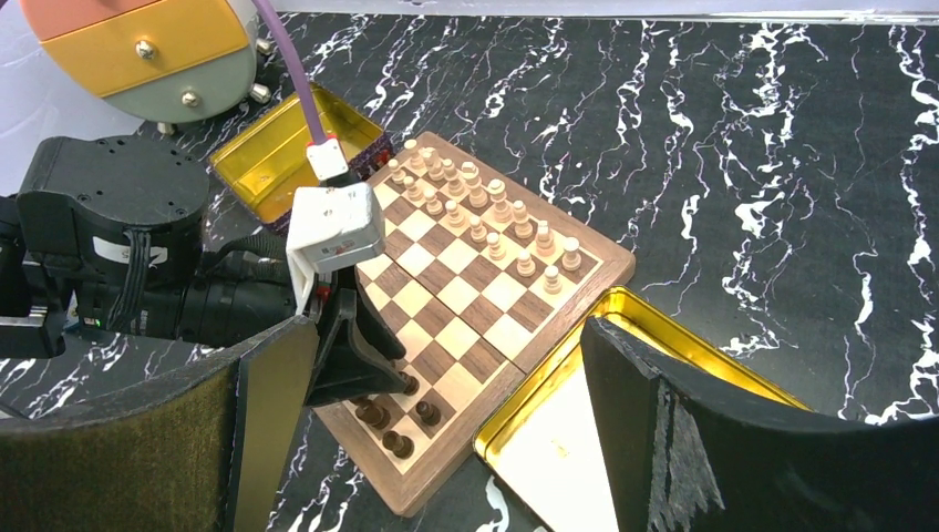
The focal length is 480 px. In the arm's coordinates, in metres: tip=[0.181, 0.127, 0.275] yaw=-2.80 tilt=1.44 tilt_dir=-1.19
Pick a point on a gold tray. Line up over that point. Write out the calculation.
Gold tray: at (554, 442)
Going straight down, the gripper lands at: (541, 472)
Error right in the picture ≈ 0.012 m
Error up in the picture ≈ 0.021 m
Picture right, in the arm's axes = (cos(yaw), sin(yaw)) = (cos(-2.80), sin(-2.80)) = (-0.942, -0.335)
Picture up, in the arm's axes = (-sin(yaw), cos(yaw)) = (0.335, -0.942)
Move = error right × picture right + error up × picture up = 0.012 × (-0.942, -0.335) + 0.021 × (0.335, -0.942) = (-0.004, -0.024) m
Target = tip + move = (0.181, 0.127) + (-0.004, -0.024) = (0.177, 0.103) m
Length of the move = √((-0.004)² + (-0.024)²) = 0.024 m
Lined up already (within 0.02 m)? 0.024 ≥ 0.02, so no
